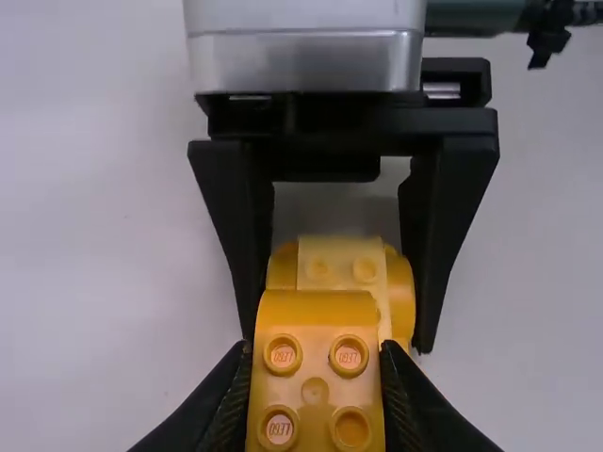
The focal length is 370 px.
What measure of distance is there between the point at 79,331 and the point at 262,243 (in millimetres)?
93

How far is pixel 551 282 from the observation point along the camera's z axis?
16.9cm

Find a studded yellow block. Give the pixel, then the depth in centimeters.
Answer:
(315,385), 8.6 centimeters

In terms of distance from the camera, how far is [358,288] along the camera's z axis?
0.12 metres

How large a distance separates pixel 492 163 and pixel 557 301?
0.307 feet

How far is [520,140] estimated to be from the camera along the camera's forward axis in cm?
21.6

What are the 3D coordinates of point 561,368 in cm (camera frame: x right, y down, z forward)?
(10.3, 5.7, 15.0)

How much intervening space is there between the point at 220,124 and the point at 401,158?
12.3 cm

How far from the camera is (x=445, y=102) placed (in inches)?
4.74

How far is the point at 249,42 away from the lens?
0.07 meters

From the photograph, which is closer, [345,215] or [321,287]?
[321,287]

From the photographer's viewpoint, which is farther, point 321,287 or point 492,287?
point 492,287

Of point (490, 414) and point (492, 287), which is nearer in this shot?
point (490, 414)

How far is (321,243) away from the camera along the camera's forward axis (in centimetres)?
13.1

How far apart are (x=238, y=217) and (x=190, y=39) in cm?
5.8

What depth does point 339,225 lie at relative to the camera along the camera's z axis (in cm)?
18.5

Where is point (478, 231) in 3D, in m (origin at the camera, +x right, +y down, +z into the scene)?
(0.084, 0.001, 0.184)

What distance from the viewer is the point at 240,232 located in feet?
0.41
